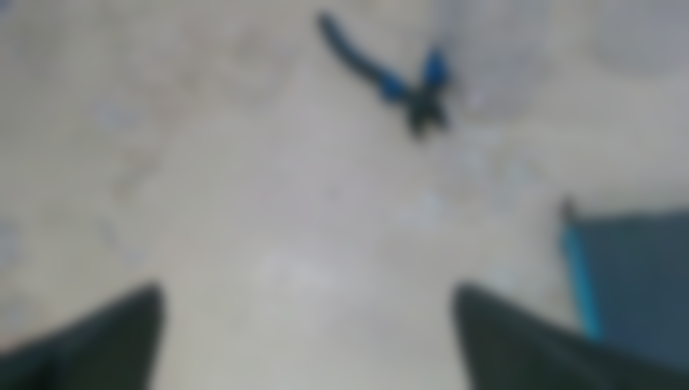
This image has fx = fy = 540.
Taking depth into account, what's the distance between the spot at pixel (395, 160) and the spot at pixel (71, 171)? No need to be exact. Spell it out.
Three hundred nineteen millimetres
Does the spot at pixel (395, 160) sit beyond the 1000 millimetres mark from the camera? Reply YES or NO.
NO
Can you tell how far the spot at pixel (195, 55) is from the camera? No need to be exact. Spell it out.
Five hundred eight millimetres
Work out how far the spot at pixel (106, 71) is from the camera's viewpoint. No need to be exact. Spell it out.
Five hundred thirty-three millimetres
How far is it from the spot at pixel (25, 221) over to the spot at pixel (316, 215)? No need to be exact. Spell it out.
Three hundred two millimetres
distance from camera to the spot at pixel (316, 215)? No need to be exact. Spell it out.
Four hundred thirty-six millimetres
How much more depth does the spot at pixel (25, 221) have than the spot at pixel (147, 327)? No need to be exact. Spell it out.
Three hundred eighty-six millimetres
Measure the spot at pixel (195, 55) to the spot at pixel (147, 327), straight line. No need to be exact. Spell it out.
Four hundred twenty-six millimetres
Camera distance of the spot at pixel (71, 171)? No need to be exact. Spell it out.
Five hundred thirteen millimetres
